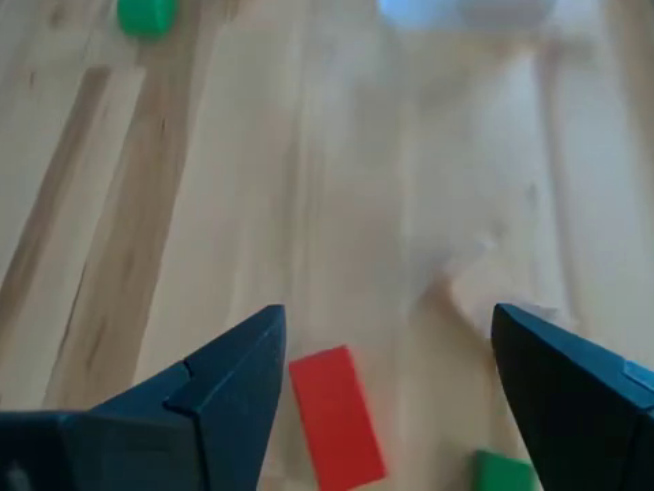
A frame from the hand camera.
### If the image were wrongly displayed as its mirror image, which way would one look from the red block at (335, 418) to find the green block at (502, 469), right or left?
left

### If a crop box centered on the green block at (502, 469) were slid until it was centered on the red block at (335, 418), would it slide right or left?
left

